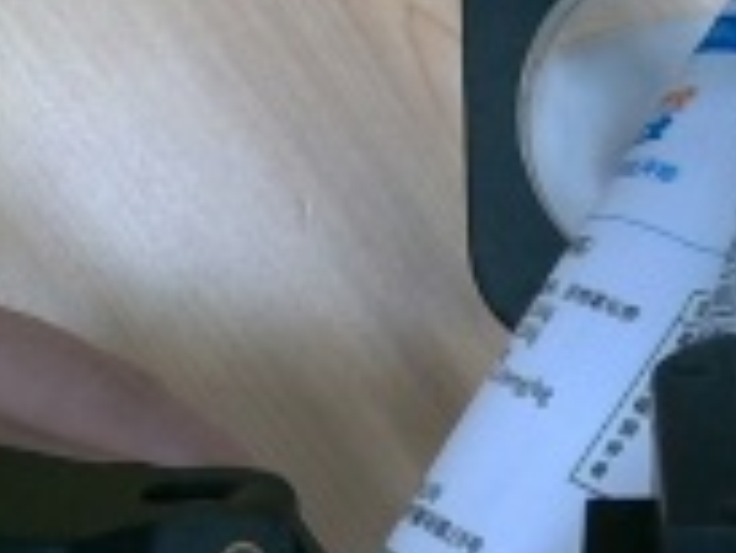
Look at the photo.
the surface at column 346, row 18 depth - 274 millimeters
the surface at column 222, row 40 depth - 280 millimeters
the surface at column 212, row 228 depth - 277 millimeters
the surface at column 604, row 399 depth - 129 millimeters
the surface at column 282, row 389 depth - 271 millimeters
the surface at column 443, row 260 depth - 265 millimeters
